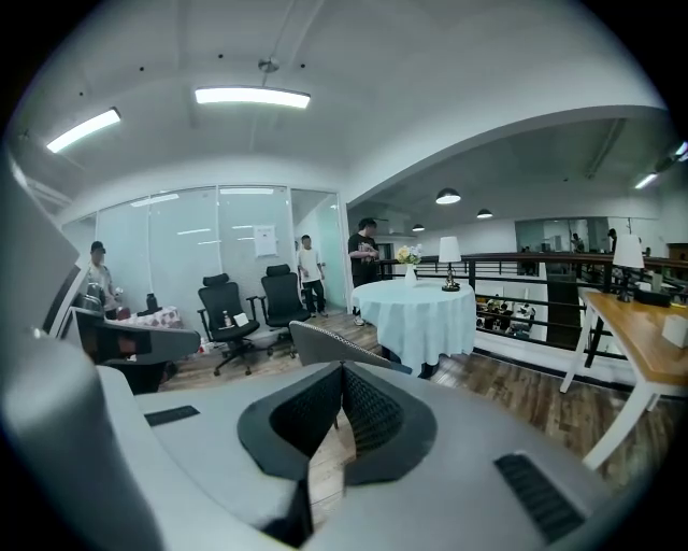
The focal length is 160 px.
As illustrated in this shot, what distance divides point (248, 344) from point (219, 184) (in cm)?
232.1

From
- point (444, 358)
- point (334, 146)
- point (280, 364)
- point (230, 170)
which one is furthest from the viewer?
point (334, 146)

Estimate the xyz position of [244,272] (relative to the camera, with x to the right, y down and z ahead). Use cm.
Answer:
(-143.7, -11.7, 211.2)

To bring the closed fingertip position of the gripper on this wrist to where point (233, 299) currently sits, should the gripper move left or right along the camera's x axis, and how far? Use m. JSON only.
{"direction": "left", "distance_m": 1.421}

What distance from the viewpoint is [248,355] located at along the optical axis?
5.786ft

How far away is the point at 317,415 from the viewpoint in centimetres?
8.0

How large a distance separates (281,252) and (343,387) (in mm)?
2559

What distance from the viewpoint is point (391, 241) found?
259.80 inches

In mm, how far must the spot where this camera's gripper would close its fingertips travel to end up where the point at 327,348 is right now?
424

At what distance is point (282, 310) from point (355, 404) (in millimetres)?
2218

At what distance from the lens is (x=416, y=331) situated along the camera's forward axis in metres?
0.897

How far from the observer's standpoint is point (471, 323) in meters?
0.908

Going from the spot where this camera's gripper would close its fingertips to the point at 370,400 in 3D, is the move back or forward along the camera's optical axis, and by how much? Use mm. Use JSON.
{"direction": "back", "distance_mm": 28}

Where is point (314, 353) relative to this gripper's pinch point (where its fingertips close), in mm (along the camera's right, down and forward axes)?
(-104, 211, 451)

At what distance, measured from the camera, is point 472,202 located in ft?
14.074

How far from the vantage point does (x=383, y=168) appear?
6.893 feet

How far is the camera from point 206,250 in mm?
1825

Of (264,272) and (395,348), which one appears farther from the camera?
(264,272)

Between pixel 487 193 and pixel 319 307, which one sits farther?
pixel 487 193

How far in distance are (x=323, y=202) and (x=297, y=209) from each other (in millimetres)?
616

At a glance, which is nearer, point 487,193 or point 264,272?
point 264,272

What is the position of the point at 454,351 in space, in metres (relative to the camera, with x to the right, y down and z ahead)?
(0.683, 0.440, 0.860)

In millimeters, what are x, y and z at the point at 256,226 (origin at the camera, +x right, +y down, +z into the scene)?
(-1317, -810, 2179)

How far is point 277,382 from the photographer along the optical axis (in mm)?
78

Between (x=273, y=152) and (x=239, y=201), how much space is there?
1.061m

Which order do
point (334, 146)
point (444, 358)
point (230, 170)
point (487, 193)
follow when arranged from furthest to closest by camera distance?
point (487, 193)
point (334, 146)
point (230, 170)
point (444, 358)

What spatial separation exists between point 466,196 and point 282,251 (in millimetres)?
5861
